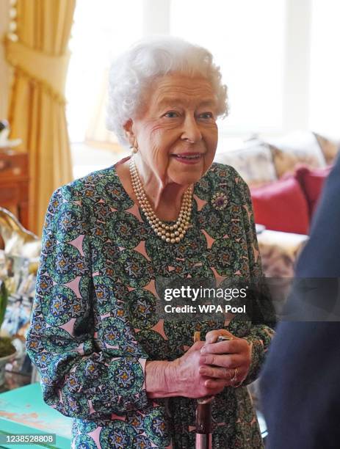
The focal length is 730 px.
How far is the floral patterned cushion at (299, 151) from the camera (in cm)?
467.2
